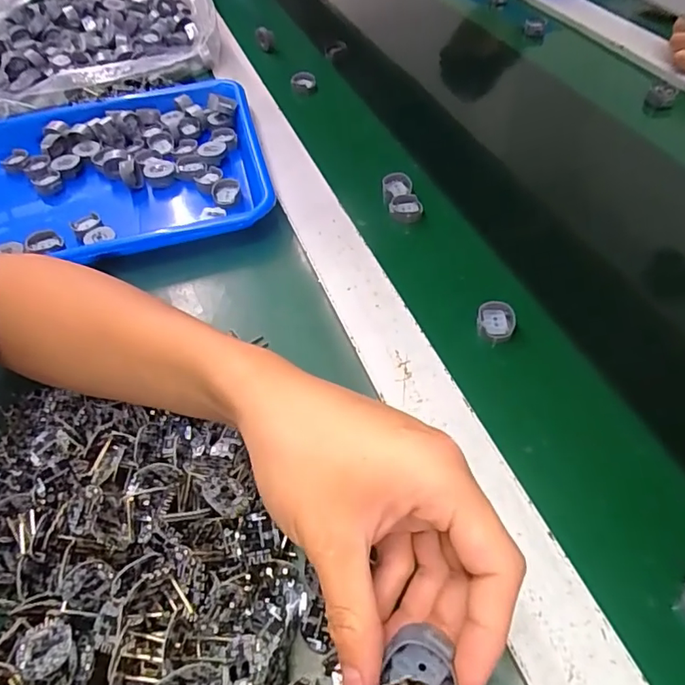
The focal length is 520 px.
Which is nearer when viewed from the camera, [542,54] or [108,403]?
[108,403]

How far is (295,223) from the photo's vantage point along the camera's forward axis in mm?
452

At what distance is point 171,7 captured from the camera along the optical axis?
600 mm

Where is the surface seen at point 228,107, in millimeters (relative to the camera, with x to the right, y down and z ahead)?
(-118, -241, 513)

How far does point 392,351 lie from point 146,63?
1.474 ft

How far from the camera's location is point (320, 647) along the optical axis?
266 millimetres

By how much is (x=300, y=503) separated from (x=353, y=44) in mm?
1196

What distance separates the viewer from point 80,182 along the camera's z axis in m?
0.497

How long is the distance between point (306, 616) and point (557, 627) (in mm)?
122

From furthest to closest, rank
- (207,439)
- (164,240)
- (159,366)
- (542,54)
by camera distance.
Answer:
(542,54) → (164,240) → (207,439) → (159,366)

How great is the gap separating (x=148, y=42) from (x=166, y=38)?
0.025 metres

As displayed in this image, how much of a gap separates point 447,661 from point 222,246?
13.61 inches

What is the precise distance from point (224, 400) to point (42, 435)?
0.172 metres

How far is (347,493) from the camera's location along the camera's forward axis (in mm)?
199

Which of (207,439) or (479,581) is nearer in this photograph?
(479,581)

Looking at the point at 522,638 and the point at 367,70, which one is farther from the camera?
the point at 367,70

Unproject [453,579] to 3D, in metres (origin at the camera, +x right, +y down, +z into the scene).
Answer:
(0.044, 0.093, 0.219)

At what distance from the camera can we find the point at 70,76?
53.9cm

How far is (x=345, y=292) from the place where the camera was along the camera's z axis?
0.400 metres

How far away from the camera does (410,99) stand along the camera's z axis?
3.414 ft

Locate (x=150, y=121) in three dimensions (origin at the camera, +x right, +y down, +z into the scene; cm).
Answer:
(-20.3, -23.4, 52.8)

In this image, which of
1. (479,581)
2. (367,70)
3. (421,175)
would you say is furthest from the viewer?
(367,70)

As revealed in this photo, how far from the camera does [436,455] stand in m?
0.196
